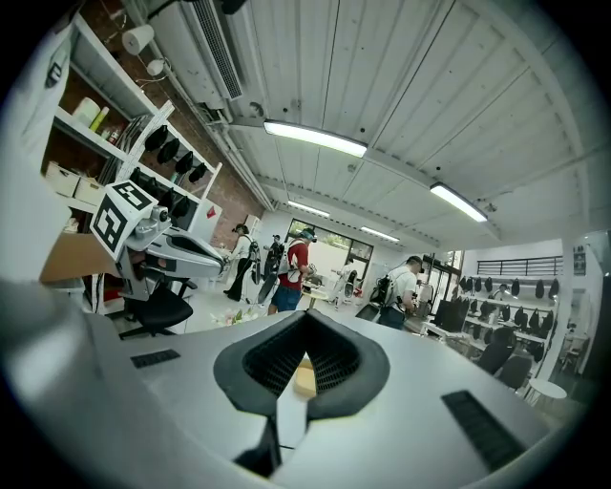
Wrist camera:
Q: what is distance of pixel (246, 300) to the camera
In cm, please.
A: 284.8
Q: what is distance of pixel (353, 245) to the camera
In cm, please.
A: 467.1
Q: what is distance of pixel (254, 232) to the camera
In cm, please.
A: 458.5
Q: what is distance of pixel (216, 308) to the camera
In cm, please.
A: 205.5
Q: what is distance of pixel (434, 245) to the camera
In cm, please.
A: 353.9
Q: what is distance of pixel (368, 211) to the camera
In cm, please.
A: 368.7
